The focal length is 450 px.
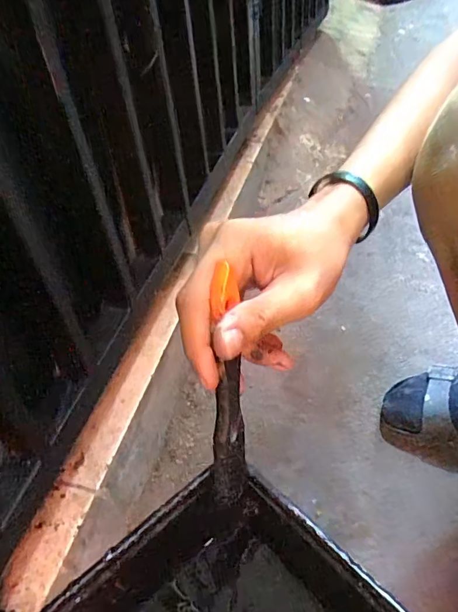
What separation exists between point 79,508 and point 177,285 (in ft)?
1.162

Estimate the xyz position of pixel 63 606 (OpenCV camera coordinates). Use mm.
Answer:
(-93, 169, 253)

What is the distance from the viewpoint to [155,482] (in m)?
0.596

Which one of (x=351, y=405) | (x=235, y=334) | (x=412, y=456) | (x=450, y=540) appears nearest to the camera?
(x=235, y=334)

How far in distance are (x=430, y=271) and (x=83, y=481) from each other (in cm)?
67.7

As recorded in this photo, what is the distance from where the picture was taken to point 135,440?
551mm

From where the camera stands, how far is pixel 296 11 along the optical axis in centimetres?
125.9

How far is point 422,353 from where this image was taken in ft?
2.300

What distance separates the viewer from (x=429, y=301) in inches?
30.74

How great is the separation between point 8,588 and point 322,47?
1715 millimetres

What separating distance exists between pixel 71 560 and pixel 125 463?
0.358ft

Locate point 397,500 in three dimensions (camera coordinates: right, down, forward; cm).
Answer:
(20.9, 24.1, 55.8)

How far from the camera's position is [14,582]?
0.434 m

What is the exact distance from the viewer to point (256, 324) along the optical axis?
0.239 m

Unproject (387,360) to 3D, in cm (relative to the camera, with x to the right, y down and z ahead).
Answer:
(24.8, 8.5, 70.4)

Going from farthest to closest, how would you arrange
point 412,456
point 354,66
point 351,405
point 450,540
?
point 354,66 > point 351,405 > point 412,456 > point 450,540

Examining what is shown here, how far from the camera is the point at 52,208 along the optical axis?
521 millimetres

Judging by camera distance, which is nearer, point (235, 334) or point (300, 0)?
point (235, 334)

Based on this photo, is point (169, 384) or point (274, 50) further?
point (274, 50)

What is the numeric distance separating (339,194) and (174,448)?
453 millimetres

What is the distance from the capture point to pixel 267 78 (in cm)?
121.2

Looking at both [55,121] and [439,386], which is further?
[439,386]

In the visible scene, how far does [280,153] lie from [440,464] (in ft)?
2.496
